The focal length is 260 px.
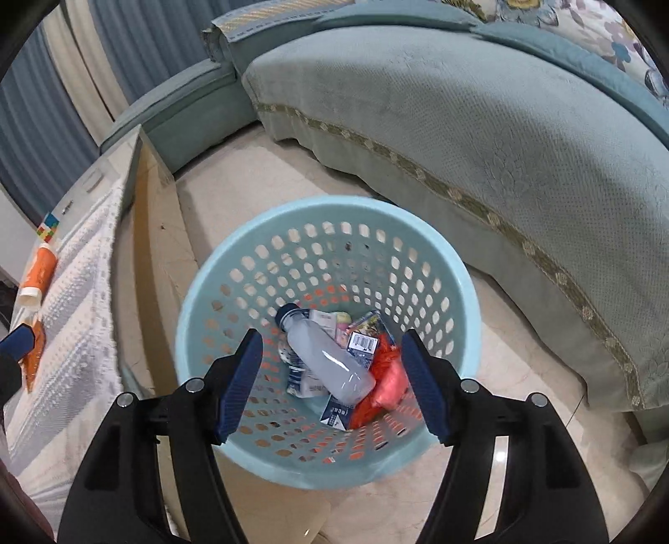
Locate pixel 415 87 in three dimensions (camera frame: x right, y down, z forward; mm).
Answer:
(131, -299, 326)

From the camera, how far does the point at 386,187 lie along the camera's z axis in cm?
60.1

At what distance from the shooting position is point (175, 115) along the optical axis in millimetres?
825

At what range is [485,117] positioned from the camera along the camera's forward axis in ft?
0.878

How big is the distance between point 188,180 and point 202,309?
1046 mm

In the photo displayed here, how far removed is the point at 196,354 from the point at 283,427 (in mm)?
117

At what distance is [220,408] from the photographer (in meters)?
0.067

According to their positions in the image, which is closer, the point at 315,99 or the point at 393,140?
the point at 393,140

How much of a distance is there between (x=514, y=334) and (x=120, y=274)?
673mm

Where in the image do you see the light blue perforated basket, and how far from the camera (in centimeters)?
(326, 473), 13.5 centimeters

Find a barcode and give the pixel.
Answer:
(363, 343)

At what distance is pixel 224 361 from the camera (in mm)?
89

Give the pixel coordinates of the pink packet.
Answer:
(391, 387)

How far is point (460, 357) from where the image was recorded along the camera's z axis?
16.7cm

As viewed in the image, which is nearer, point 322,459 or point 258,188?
point 322,459

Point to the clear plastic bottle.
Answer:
[324, 360]

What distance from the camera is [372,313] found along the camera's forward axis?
39.6cm

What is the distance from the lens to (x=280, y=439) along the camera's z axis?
198 mm

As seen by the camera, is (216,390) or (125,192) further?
(125,192)

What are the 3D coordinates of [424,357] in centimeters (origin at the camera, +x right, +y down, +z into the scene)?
(3.5, 3.3, 9.3)

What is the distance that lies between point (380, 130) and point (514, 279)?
405 millimetres
